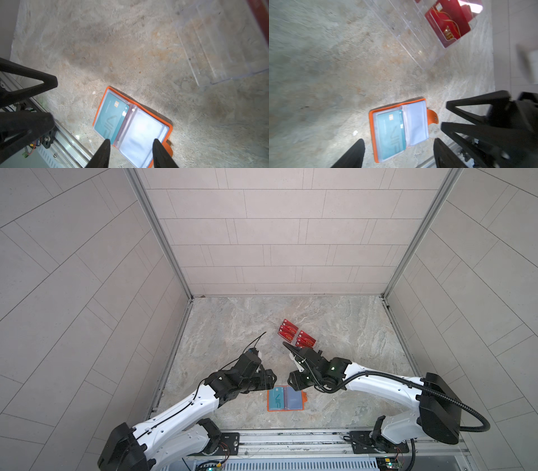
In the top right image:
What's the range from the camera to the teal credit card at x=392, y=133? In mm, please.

194 millimetres.

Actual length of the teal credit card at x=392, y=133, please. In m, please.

0.085 metres.

